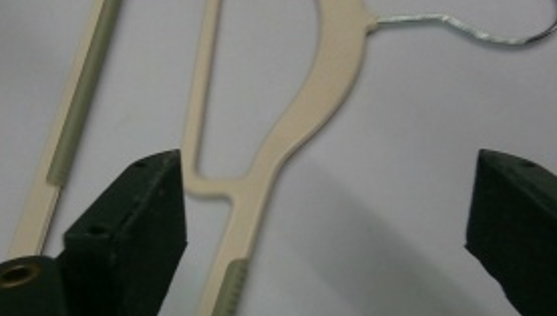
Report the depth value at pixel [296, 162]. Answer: 6.2 inches
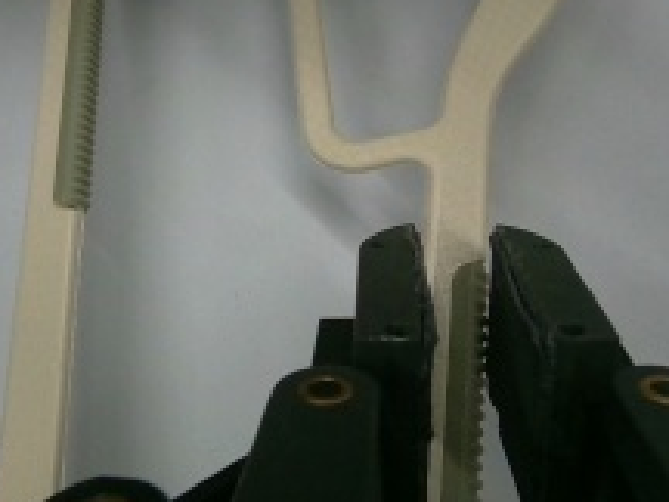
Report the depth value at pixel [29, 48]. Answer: 6.8 inches
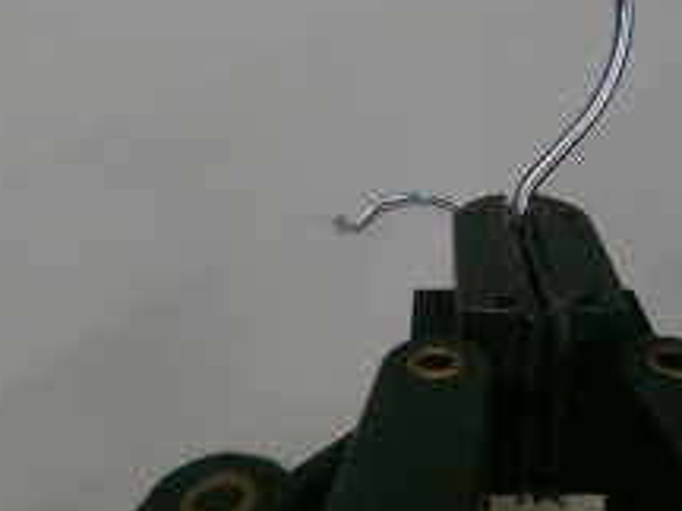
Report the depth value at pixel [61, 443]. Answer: 7.0 inches
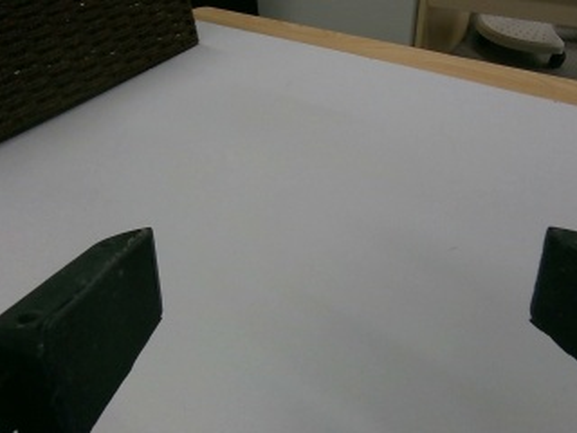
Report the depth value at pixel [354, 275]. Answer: 9.6 inches
